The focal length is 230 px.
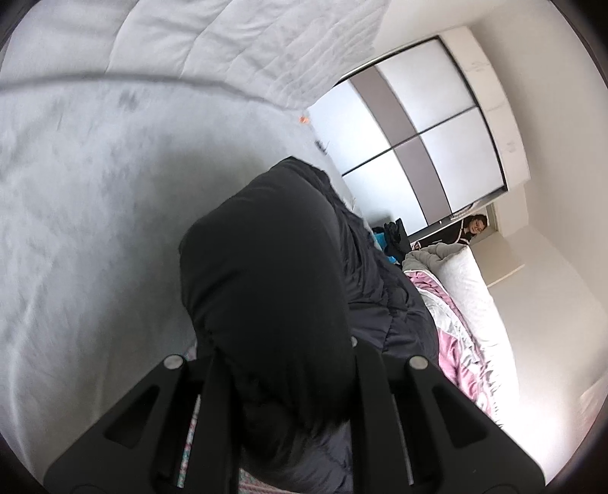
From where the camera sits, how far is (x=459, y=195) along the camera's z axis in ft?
6.229

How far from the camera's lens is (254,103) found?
0.630 meters

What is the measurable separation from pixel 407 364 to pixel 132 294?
22.5cm

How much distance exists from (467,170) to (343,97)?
54.68 inches

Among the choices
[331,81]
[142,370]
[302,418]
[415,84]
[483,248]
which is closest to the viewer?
[302,418]

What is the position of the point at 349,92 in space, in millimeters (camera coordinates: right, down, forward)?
(471, -1330, 1719)

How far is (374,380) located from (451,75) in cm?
253.3

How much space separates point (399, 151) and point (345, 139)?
515 mm

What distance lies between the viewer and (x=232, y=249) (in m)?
0.089

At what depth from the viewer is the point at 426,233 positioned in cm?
212.5

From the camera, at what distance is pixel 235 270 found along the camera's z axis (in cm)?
8.6

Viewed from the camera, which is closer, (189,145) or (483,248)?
(189,145)

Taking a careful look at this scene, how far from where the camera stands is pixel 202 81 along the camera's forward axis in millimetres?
348

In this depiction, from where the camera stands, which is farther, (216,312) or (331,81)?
(331,81)

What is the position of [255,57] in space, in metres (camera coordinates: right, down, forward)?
(-0.089, -0.412, 0.391)

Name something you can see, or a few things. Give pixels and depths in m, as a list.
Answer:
- black puffer jacket [265,258]: 0.089 m

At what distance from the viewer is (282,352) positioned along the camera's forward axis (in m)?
0.075

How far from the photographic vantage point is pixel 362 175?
2051mm
